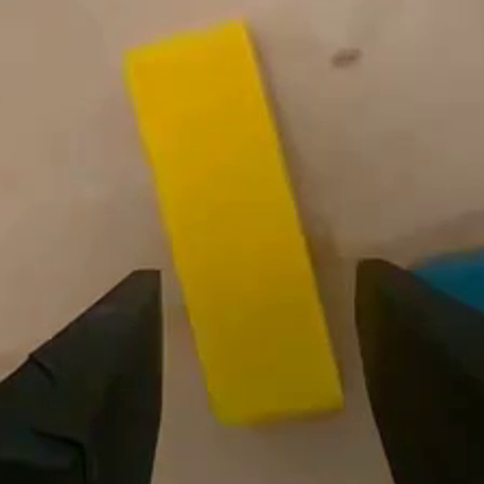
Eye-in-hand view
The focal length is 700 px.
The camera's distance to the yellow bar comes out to 13.4 centimetres.
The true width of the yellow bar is 2.5 centimetres.
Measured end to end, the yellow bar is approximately 7.5 centimetres.
